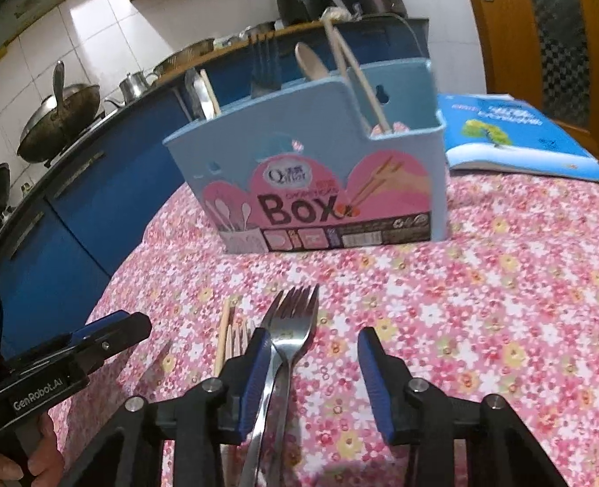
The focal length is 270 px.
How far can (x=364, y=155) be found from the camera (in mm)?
139

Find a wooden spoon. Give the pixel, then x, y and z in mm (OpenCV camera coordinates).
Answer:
[311, 61], at (6, -120, 148)

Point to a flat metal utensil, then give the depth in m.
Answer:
(197, 92), 0.202 m

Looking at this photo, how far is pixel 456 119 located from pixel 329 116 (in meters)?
0.235

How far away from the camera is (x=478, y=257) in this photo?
0.137 m

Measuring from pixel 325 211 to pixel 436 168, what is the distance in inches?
2.88

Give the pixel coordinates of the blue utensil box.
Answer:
(311, 167)

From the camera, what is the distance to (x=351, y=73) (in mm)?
157

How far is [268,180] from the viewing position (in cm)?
16.3

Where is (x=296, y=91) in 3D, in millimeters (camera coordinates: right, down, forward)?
(-2, -78, 122)

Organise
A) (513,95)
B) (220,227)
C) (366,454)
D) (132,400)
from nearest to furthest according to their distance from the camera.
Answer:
(132,400) → (366,454) → (220,227) → (513,95)

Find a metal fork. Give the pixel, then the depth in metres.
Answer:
[263,66], 0.168 metres

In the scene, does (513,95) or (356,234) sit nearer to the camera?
(356,234)

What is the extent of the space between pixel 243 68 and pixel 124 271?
22.30 inches

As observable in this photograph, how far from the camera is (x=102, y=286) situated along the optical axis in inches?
20.64

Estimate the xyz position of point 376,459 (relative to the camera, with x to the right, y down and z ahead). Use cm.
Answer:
(3.2, 9.0, 8.3)

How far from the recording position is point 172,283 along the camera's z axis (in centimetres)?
22.9

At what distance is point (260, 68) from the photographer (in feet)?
0.556

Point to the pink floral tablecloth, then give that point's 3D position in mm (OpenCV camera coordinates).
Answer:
(509, 295), at (113, 26, 112)

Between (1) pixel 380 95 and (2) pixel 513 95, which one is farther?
(2) pixel 513 95

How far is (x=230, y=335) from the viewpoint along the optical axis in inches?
6.35

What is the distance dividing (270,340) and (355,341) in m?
0.045

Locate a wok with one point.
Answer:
[61,118]
